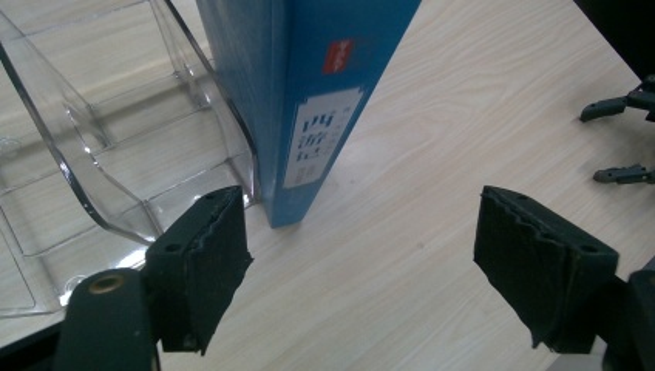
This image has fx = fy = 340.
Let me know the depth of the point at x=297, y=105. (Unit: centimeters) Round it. 11
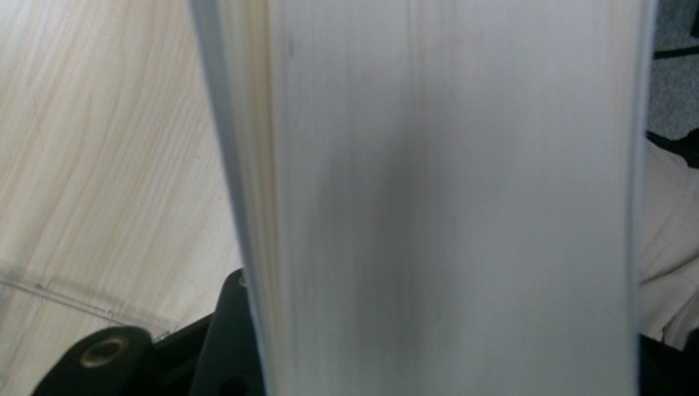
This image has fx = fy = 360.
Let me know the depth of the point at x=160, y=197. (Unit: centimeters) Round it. 27
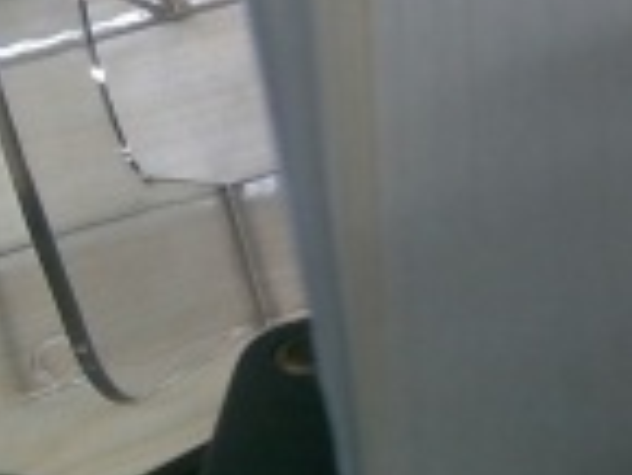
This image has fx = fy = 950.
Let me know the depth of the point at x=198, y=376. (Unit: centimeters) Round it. 31
